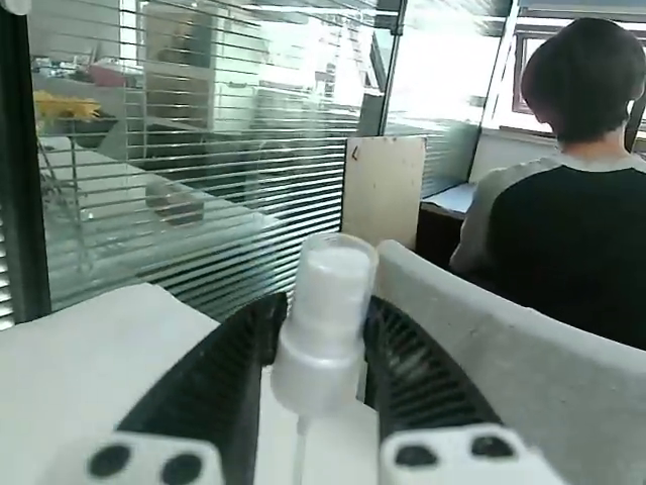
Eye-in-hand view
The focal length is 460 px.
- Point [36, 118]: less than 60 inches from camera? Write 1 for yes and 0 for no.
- 1
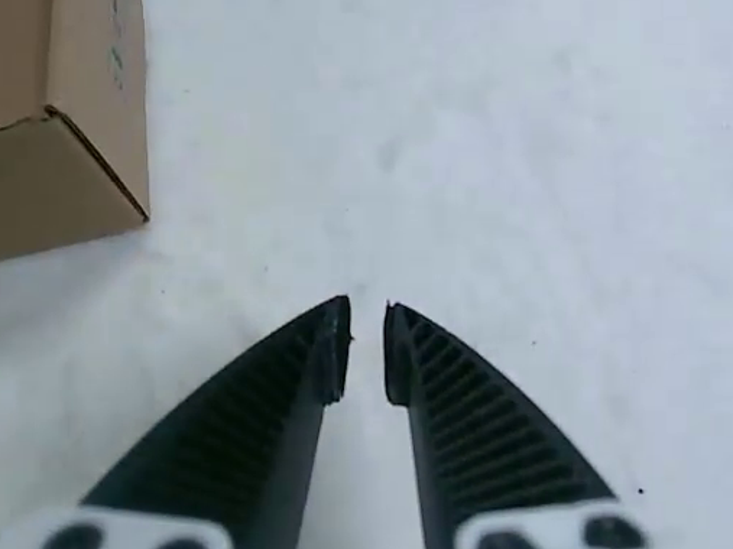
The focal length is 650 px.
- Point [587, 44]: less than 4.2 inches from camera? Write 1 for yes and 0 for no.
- 0
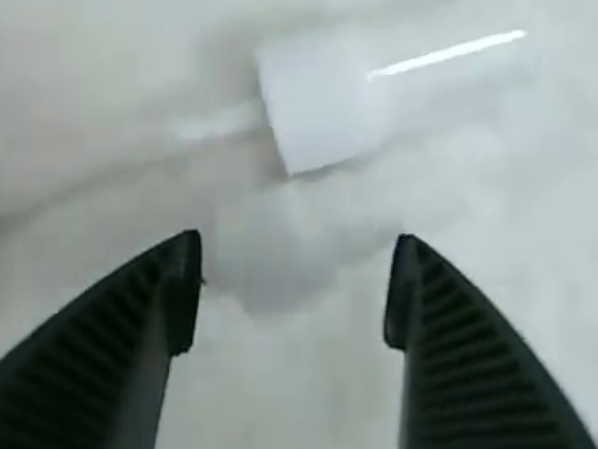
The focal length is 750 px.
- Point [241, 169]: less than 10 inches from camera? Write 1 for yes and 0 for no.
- 1
